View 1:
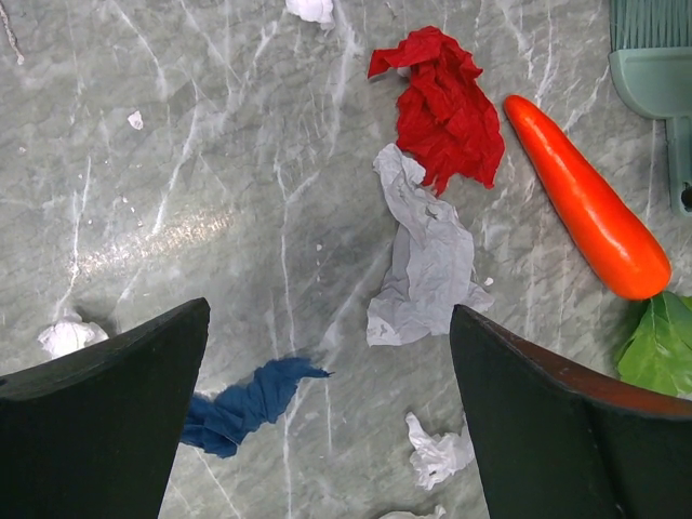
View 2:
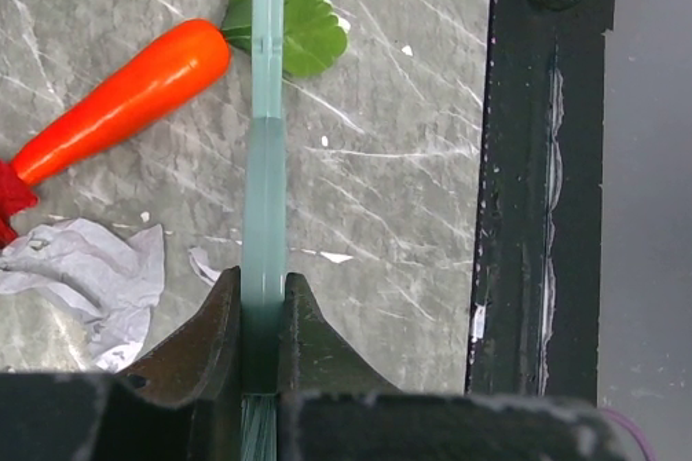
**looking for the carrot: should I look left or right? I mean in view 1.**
Right.

